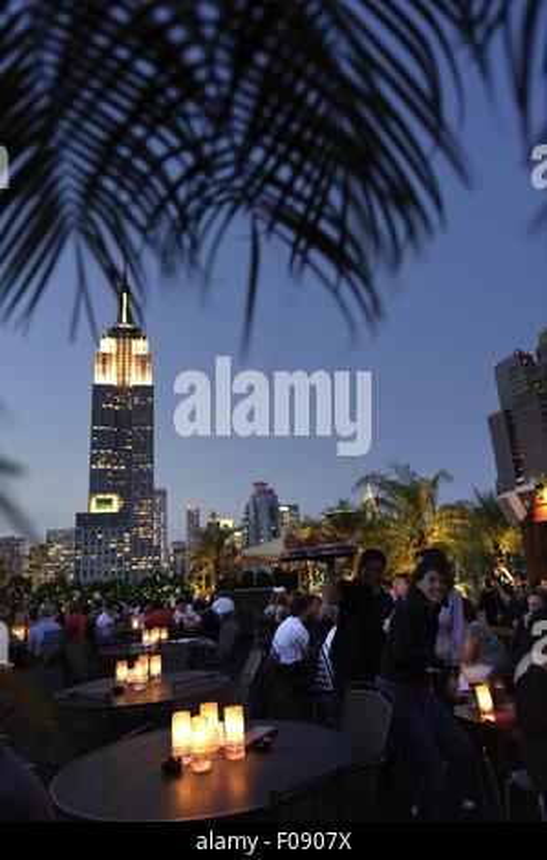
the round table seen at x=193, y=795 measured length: 1.21 m
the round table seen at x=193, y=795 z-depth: 3.22 m
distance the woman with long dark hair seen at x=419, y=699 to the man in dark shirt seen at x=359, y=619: 0.87 m
